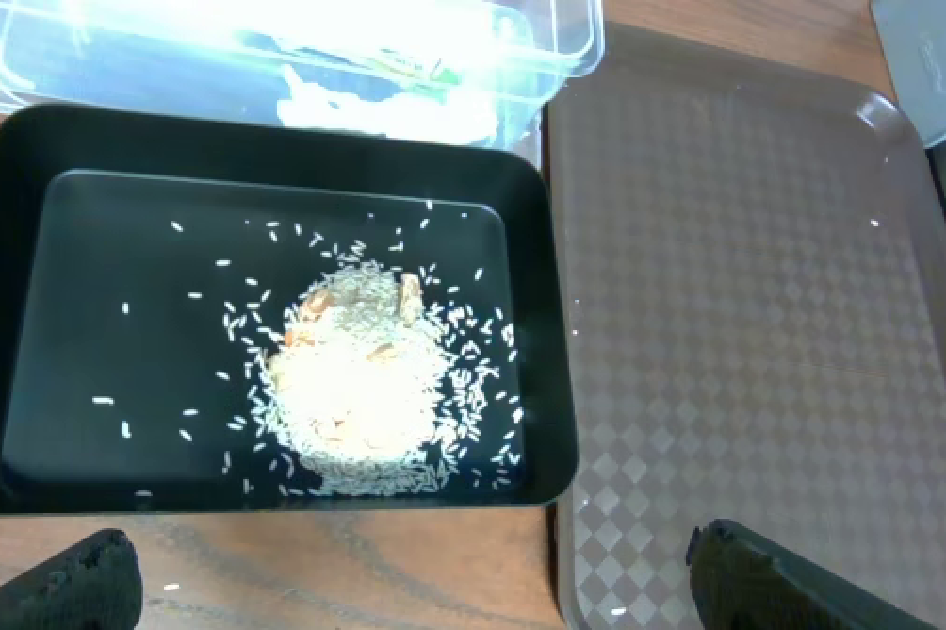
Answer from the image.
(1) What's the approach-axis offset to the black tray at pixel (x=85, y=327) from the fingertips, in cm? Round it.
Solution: 19 centimeters.
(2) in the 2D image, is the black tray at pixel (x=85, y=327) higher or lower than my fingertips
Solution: Higher.
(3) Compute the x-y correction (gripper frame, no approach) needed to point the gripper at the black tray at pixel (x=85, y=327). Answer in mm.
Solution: 156 millimeters to the left / 51 millimeters down.
